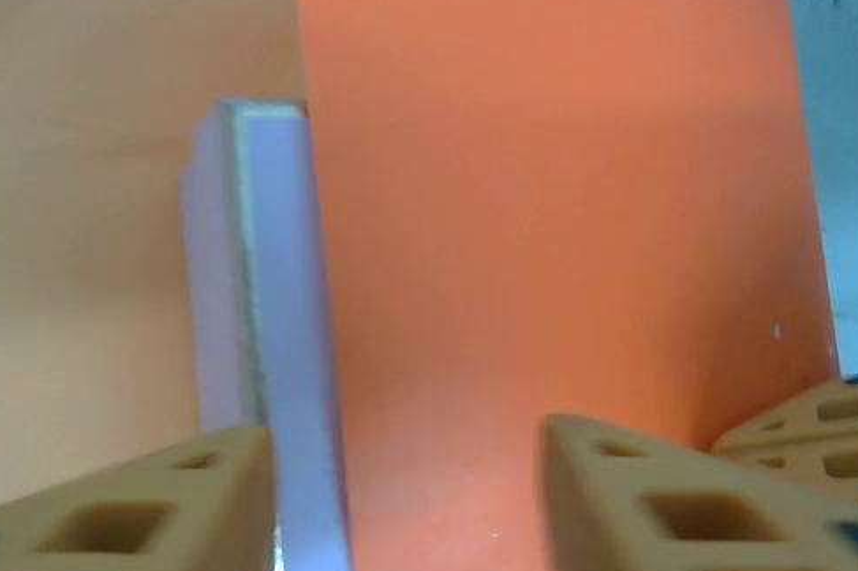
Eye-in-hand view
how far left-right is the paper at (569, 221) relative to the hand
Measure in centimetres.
3.4 cm right, roughly.
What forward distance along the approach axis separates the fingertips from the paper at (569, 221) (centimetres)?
The paper at (569, 221): 5.5 cm.
